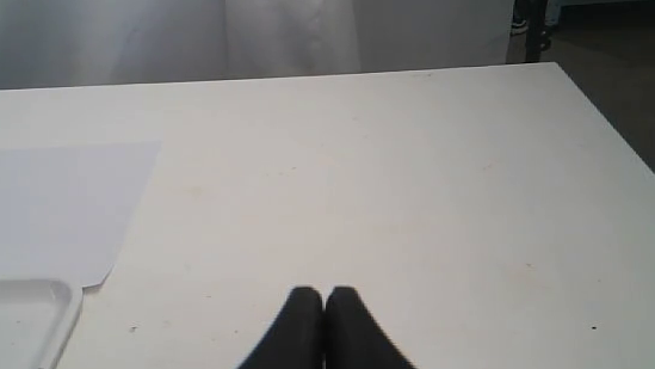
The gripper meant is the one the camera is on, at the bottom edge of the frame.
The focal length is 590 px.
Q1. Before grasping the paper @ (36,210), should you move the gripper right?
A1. No.

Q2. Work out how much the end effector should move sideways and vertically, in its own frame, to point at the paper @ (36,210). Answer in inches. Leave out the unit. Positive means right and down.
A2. (-8.7, 4.0)

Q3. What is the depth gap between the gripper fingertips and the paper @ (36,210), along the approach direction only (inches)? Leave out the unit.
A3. 13.6

